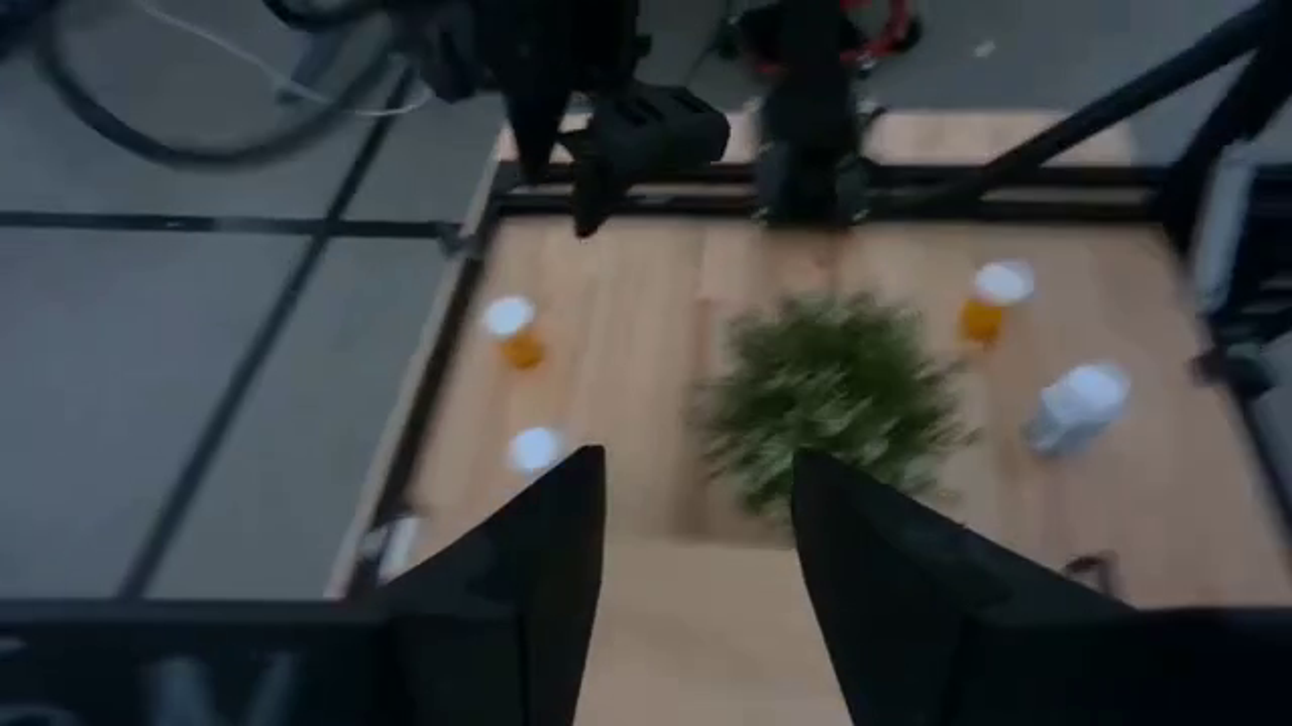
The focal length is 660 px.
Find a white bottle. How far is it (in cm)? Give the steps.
Pixel: (1083, 402)
Opposite edges: (1032, 446), (1118, 369)
Span in the image = √((1118 − 1032)² + (446 − 369)²) = 115 px
Physical span ≈ 9.2 cm
Depth = focal length × physical span ÷ span in the image = 660 × 9.2 ÷ 115 = 52.8 cm
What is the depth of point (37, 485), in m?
1.689
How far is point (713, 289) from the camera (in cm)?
69.9
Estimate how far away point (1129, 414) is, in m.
0.578
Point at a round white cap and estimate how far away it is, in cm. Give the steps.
Pixel: (1002, 283)
Opposite edges: (976, 283), (1032, 283)
Span in the image = 1032 − 976 = 56 px
Physical span ≈ 5.0 cm
Depth = focal length × physical span ÷ span in the image = 660 × 5.0 ÷ 56 = 58.9 cm
